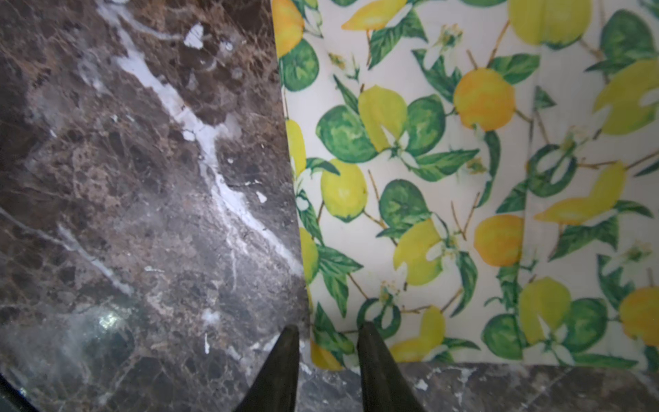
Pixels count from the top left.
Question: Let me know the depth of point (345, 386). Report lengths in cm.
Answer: about 11.0 centimeters

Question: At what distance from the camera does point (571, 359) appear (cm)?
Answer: about 10.2 centimeters

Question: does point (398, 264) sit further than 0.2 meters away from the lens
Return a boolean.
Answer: false

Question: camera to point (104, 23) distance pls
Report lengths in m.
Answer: about 0.103 meters

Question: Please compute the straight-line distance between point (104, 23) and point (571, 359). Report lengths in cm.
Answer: about 25.1 centimeters

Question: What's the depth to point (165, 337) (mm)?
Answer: about 113 millimeters

